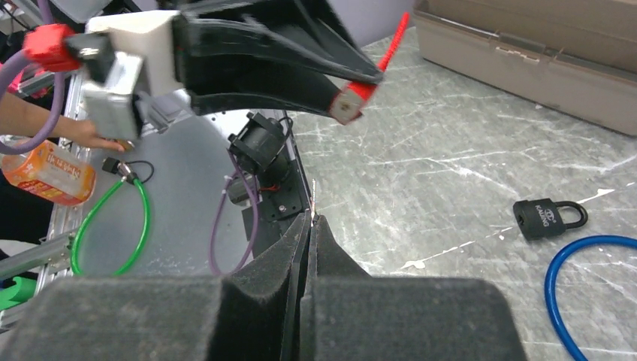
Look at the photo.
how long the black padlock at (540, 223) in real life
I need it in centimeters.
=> ~9.3 cm
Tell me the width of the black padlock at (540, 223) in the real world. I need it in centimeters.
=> ~5.3 cm
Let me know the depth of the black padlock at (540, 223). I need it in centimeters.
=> ~45.3 cm
